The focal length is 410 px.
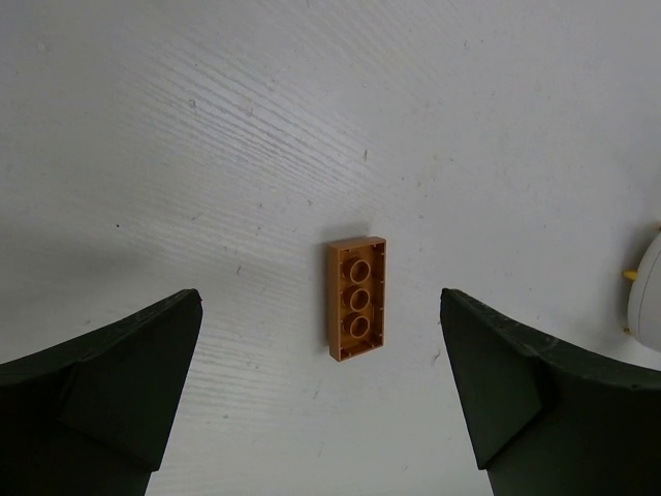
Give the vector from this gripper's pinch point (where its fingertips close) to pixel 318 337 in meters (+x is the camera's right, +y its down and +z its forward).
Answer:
(-0.002, 0.029, 0.071)

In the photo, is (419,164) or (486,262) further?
(486,262)

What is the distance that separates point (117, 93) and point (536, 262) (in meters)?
0.312

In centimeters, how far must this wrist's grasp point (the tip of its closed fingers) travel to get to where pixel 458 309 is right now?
5.0

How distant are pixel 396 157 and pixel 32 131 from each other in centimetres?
16.2

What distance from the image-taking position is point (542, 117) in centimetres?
28.8

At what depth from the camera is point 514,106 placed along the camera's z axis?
0.268 metres

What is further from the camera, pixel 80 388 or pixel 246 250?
pixel 246 250

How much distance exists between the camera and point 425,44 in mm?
215

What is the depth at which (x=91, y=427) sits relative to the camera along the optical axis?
8.4 cm

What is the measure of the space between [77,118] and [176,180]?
3.9 centimetres

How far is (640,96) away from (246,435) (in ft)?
1.409

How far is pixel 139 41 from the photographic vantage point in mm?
144

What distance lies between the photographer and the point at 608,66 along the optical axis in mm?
321

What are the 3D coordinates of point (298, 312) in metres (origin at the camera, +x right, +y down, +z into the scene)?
(-0.018, 0.030, 0.210)

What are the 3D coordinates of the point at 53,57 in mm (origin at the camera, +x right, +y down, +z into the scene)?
(-92, -65, 132)

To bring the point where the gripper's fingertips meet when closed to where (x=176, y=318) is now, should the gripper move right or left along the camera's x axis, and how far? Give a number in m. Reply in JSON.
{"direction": "left", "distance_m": 0.044}

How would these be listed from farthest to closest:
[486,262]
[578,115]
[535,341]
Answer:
[578,115] → [486,262] → [535,341]

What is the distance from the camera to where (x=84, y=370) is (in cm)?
8.2

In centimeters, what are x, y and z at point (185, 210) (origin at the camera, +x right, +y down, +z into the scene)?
(-6.1, -1.8, 16.7)

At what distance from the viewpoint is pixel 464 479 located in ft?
1.131

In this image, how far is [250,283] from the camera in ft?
0.626

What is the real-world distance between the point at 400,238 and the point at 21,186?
178mm

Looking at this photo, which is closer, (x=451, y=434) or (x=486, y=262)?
(x=486, y=262)

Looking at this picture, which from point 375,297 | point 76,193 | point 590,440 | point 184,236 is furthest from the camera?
point 375,297

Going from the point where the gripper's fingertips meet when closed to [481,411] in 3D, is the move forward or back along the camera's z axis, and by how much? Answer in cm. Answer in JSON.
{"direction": "back", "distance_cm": 4.0}

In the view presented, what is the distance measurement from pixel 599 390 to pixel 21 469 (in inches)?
3.74
